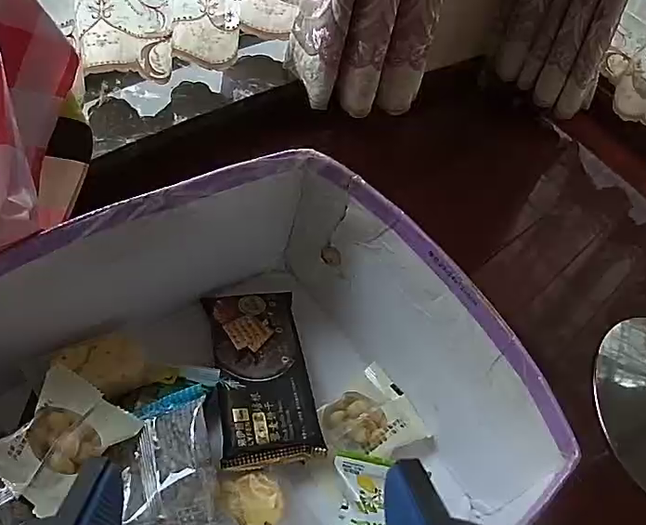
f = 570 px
In this image, the depth of pixel (385, 230) is roughly 35.1 centimetres.
Along the camera's viewing axis, the snacks near (173, 460) is 29.1 centimetres out.
The depth of the purple-rimmed box near (442, 283) is 32.9 centimetres.
Of the two, pixel (207, 98) and pixel (199, 212), the farther is pixel (207, 98).
Pixel (28, 235) sits 27.4 centimetres from the camera.
Along the optical axis, pixel (169, 87) is offset behind pixel (509, 500) by 88.5 centimetres.
Seen from the camera, pixel (493, 357) lies at a depth of 30.9 centimetres.
